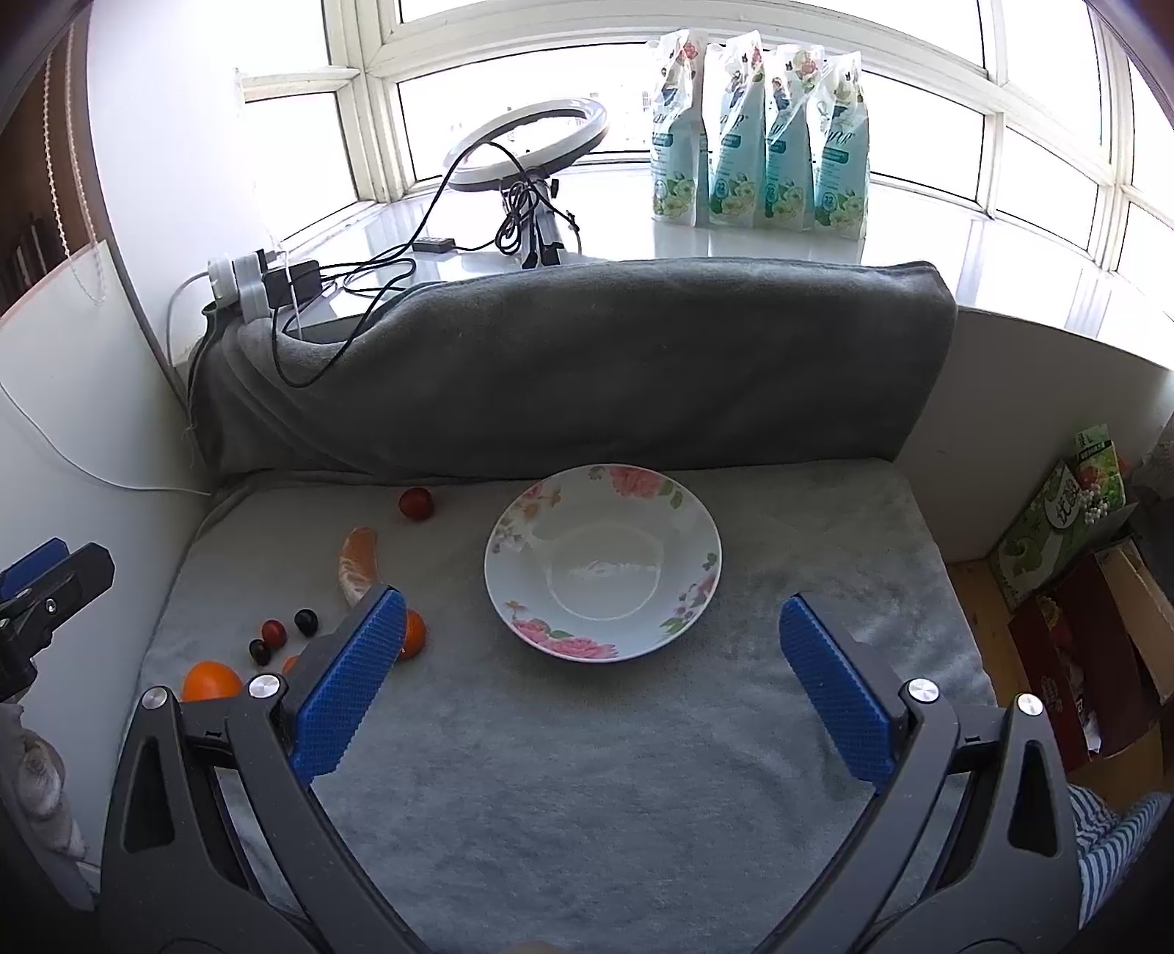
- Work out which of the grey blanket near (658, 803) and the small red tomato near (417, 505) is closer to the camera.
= grey blanket
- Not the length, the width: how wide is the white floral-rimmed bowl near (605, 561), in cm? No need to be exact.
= 18
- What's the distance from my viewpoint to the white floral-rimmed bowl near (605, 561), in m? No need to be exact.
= 0.36
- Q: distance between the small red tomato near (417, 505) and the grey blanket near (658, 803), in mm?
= 322
